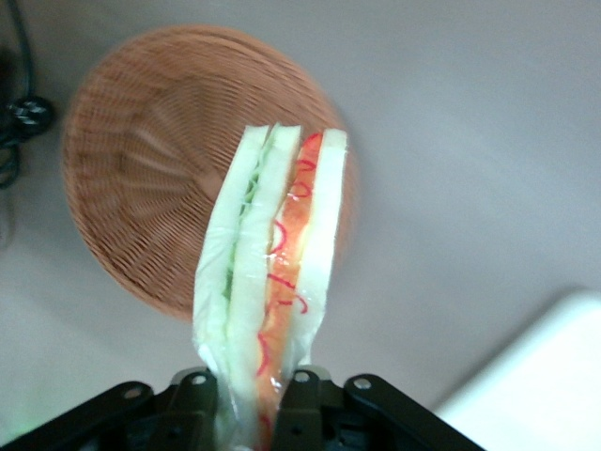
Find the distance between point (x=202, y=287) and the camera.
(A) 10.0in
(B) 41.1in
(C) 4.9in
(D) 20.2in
C
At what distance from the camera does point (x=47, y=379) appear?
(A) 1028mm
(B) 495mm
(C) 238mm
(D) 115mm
B
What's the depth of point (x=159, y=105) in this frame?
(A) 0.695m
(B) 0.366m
B
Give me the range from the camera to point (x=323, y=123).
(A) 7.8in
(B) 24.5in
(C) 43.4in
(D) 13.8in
D
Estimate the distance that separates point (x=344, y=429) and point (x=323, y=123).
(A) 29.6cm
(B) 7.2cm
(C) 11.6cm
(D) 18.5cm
A
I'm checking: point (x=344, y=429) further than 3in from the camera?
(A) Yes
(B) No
A
